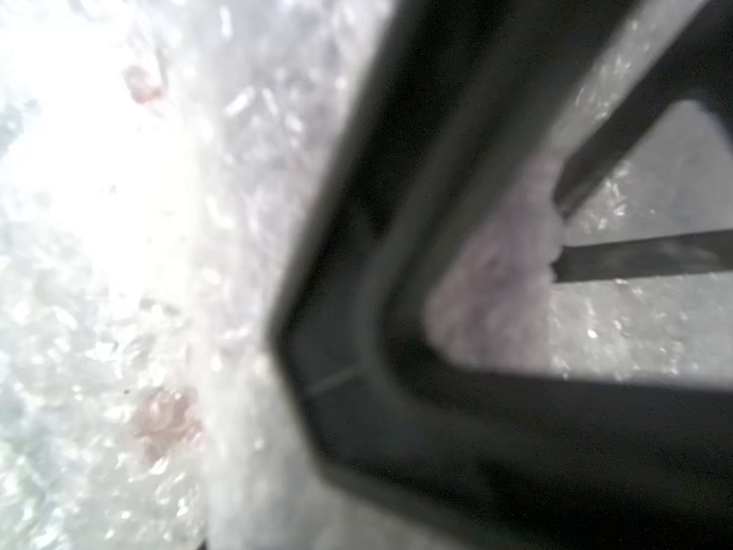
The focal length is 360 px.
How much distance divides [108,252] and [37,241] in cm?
1.3

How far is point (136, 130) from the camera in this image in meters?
0.092

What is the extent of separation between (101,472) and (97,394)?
0.019m

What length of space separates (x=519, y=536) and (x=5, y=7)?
0.133 metres

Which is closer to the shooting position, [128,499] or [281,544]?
[281,544]

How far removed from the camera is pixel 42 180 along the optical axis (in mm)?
87

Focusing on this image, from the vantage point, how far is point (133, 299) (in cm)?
9.6

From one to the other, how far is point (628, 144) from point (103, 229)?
0.440 feet

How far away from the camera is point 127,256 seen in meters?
0.094

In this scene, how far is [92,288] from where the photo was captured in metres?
0.093

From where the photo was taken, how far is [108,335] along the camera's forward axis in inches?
3.71

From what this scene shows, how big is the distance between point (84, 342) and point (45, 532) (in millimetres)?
43

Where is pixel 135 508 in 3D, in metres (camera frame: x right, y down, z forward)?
(-0.059, 0.056, 0.097)

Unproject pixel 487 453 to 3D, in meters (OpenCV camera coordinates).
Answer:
(0.014, 0.019, 0.041)

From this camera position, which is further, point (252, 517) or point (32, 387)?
point (32, 387)

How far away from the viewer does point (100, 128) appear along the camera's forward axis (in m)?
0.090

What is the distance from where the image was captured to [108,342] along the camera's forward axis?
94 millimetres

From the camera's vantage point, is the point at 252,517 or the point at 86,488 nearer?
the point at 252,517

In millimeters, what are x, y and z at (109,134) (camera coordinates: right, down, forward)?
(-61, -31, 90)

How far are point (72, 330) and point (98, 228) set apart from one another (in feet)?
0.078

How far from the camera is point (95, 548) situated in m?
0.095
